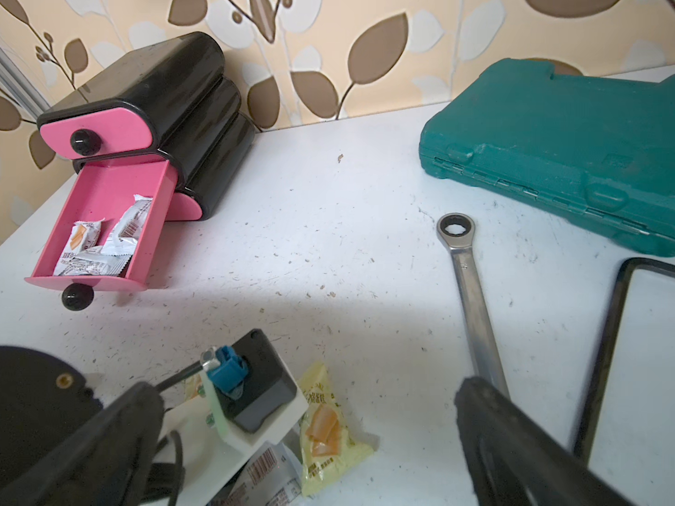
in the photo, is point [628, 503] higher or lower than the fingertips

Point [628, 503] is lower in the photo.

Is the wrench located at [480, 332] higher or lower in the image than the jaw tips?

In the image, the wrench located at [480, 332] appears higher than the jaw tips.

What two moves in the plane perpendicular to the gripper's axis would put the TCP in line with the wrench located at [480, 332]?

Move the gripper 145 mm right and 99 mm down.

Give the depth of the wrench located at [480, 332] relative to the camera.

Its depth is about 253 mm.

